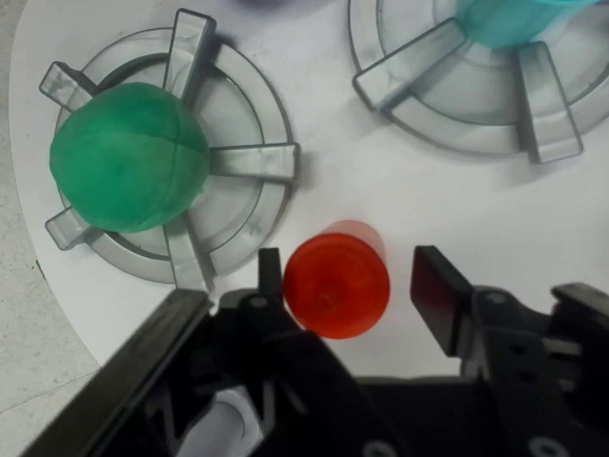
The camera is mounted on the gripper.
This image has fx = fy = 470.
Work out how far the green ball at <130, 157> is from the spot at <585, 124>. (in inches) approximately 7in
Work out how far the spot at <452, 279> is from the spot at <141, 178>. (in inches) approximately 5in
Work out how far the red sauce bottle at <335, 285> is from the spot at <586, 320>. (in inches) approximately 3in
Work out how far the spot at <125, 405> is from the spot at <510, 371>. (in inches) approximately 3in
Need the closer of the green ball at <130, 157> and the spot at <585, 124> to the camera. the green ball at <130, 157>
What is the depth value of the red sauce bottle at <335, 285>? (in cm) approximately 15cm
